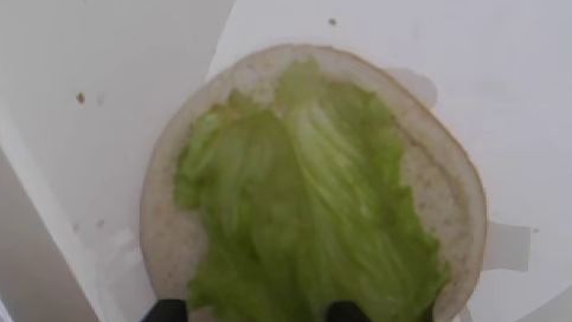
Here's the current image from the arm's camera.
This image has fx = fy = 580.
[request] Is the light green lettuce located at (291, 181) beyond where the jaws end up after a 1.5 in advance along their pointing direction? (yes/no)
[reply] no
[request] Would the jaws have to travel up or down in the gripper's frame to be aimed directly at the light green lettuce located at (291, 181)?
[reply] up
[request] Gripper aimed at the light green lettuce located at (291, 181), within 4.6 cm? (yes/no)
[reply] yes
